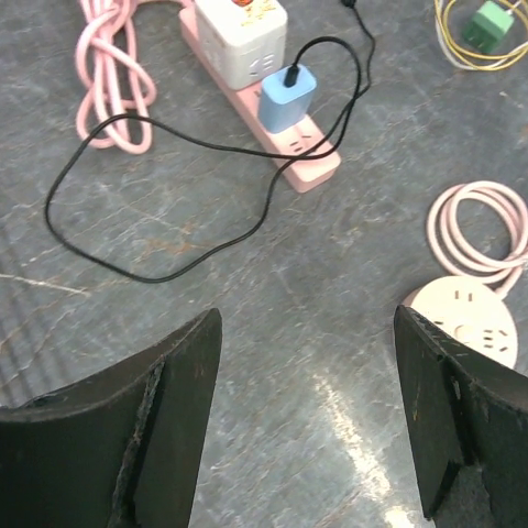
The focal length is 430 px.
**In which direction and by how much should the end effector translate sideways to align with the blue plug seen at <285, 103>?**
left by 19 millimeters

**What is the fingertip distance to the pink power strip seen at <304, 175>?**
235 millimeters

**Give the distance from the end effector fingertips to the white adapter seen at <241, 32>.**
263 millimeters

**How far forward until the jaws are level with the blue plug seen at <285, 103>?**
229 millimeters

